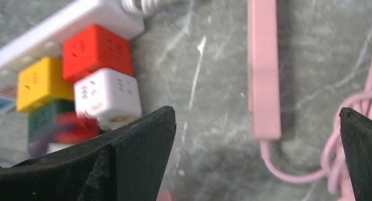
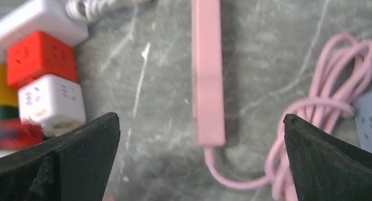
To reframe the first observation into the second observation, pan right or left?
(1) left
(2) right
(2) right
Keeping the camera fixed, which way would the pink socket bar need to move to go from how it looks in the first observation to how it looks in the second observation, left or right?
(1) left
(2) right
(1) left
